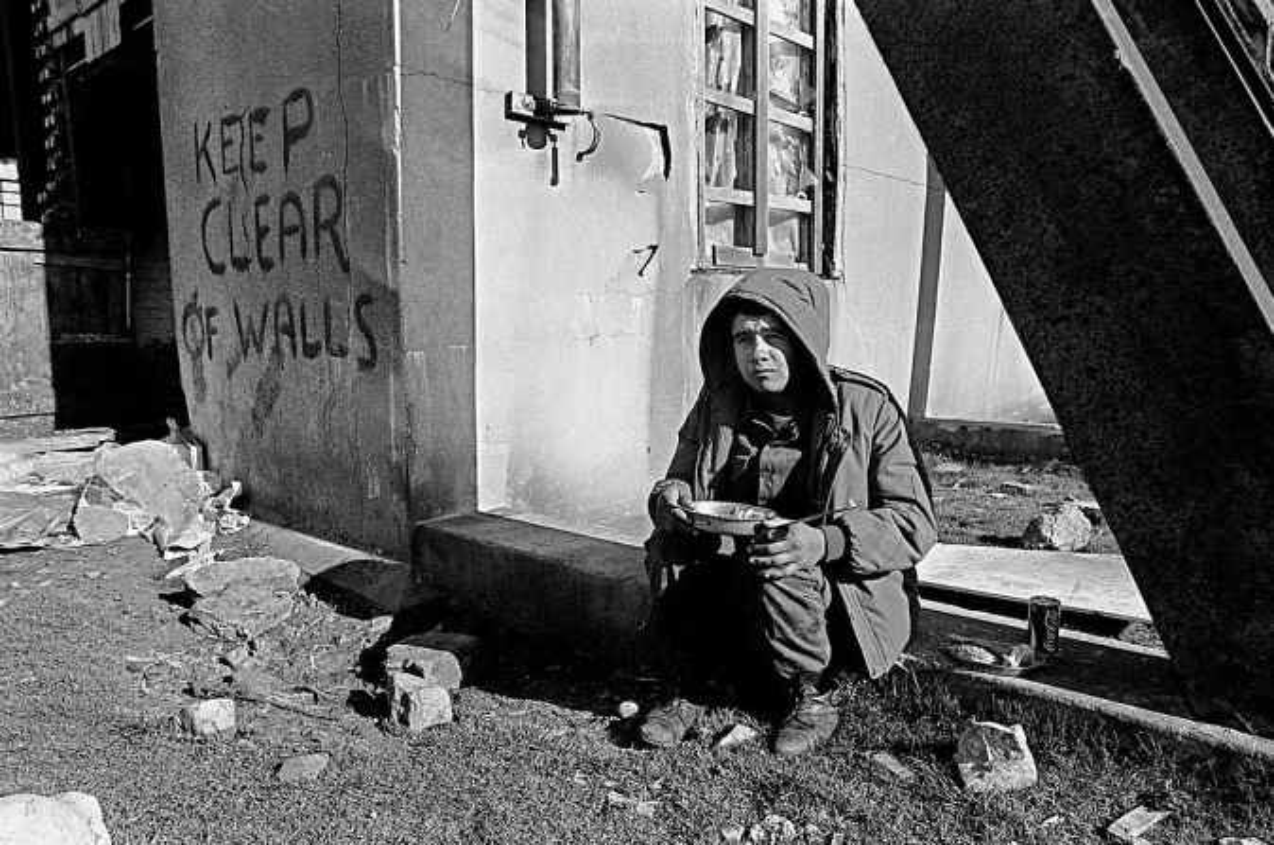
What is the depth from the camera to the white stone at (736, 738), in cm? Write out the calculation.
Edges: (714, 747), (757, 730)
Real size across the view ~ 13.5 cm
Size in pixels = sqrt((757 - 714)**2 + (747 - 730)**2) = 46 px
Focal length ~ 940 px
Depth = focal length * real size / size in pixels = 940 * 13.5 / 46 = 275.9 cm
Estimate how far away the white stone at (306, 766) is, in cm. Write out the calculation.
Edges: (275, 773), (329, 765)
Real size across the view ~ 16.2 cm
Size in pixels = sqrt((329 - 275)**2 + (773 - 765)**2) = 55 px
Depth = focal length * real size / size in pixels = 940 * 16.2 / 55 = 276.9 cm
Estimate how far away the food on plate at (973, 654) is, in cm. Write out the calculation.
Edges: (948, 649), (998, 660)
Real size across the view ~ 15.8 cm
Size in pixels = sqrt((998 - 948)**2 + (660 - 649)**2) = 51 px
Depth = focal length * real size / size in pixels = 940 * 15.8 / 51 = 291.2 cm
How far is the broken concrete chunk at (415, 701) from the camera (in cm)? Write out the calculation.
Edges: (387, 701), (452, 701)
Real size across the view ~ 21.6 cm
Size in pixels = 452 - 387 = 65 px
Depth = focal length * real size / size in pixels = 940 * 21.6 / 65 = 312.4 cm
